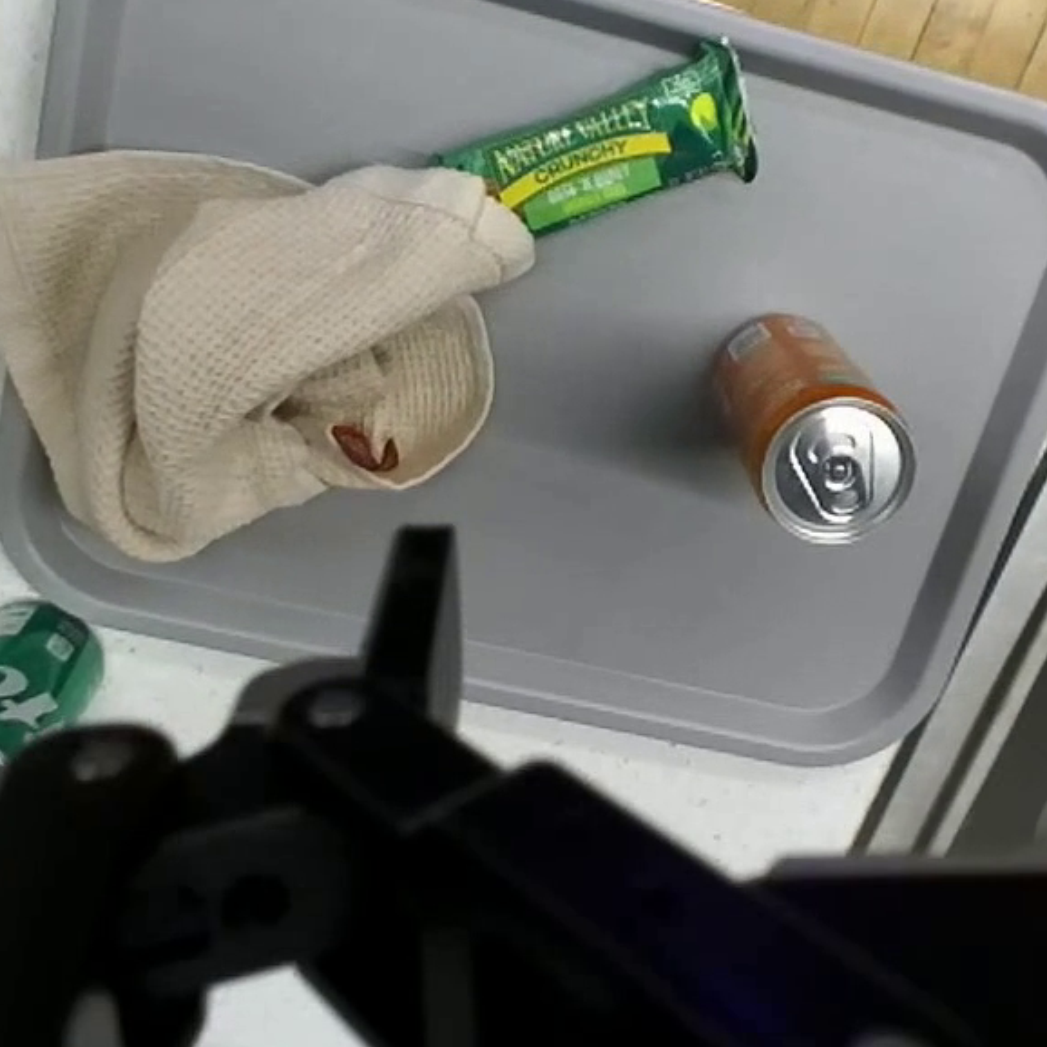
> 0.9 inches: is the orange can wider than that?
yes
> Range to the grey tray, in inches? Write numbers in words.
twenty-four inches
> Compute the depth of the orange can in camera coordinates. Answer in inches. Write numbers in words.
eighteen inches
